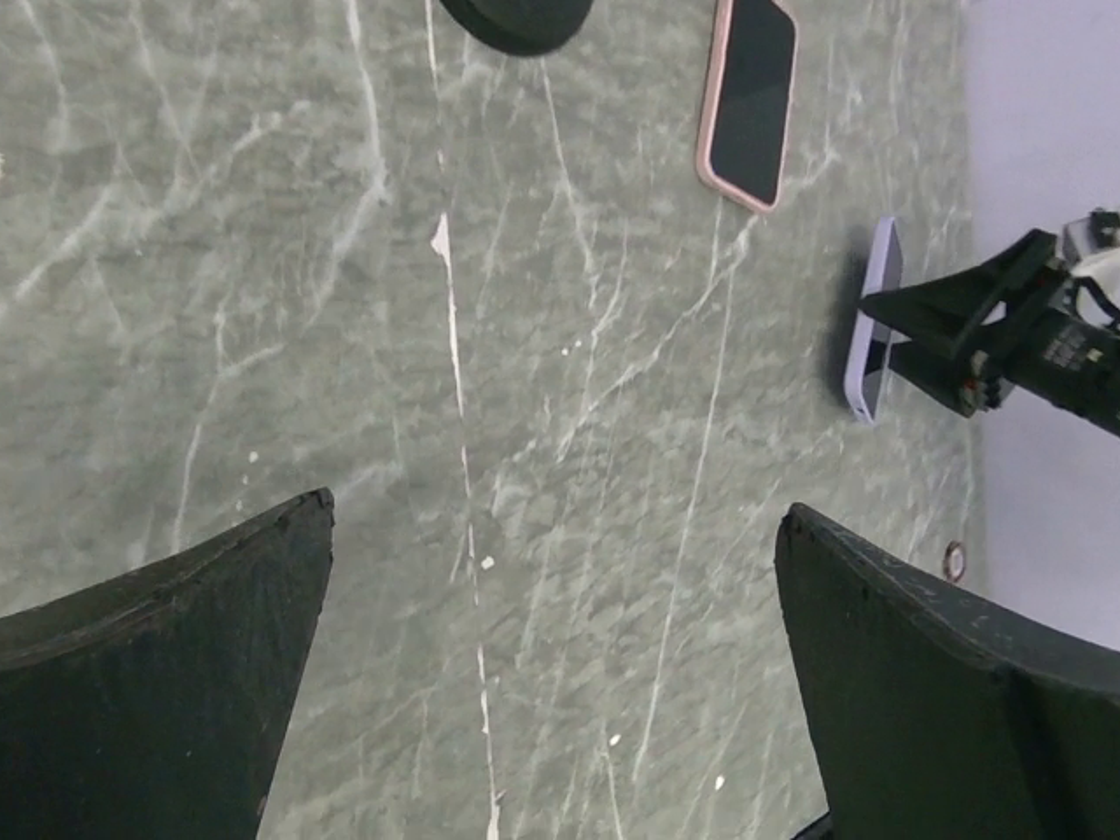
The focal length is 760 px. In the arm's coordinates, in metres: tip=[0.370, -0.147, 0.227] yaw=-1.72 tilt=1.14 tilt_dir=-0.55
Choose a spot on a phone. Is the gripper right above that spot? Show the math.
Phone: at (748, 86)
Where the gripper would land: (236, 501)
Offset right in the image ≈ 0.301 m
Offset up in the image ≈ 0.281 m
Image right, in the arm's axes = (cos(yaw), sin(yaw)) = (cos(-1.72), sin(-1.72)) = (-0.149, -0.989)
Image up, in the arm's axes = (-sin(yaw), cos(yaw)) = (0.989, -0.149)
Move = offset right * image right + offset up * image up = 0.301 * (-0.149, -0.989) + 0.281 * (0.989, -0.149) = (0.233, -0.340) m
Goal = tip + move = (0.370, -0.147) + (0.233, -0.340) = (0.603, -0.487) m
Distance to move = sqrt(0.233^2 + (-0.340)^2) = 0.412 m
Lined up (within 0.02 m)? 0.412 >= 0.02, so no
